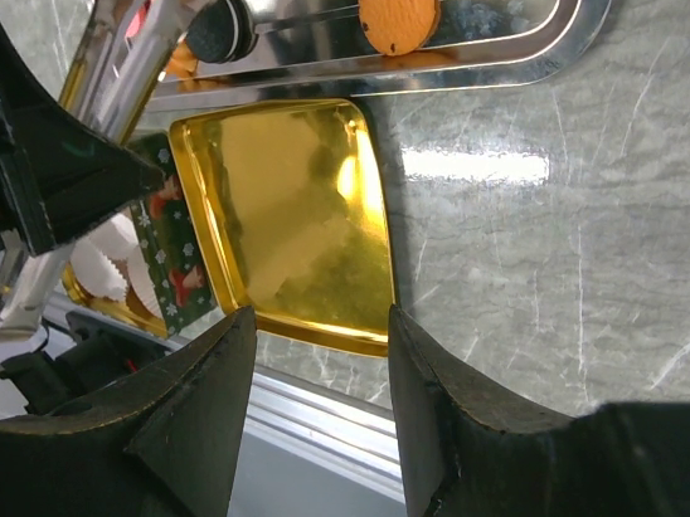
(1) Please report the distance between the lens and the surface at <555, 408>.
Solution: about 29.9cm
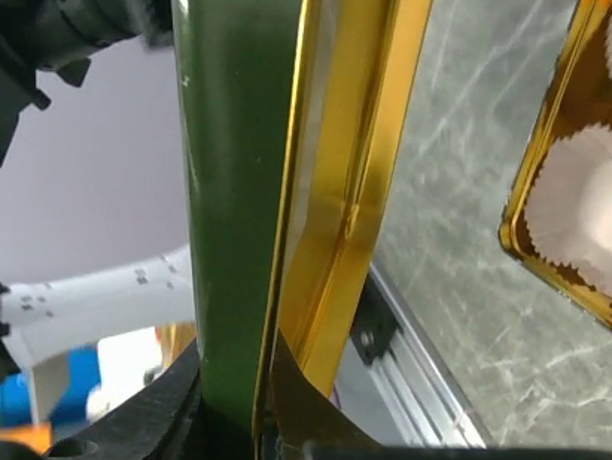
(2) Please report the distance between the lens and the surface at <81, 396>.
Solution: about 278.9cm
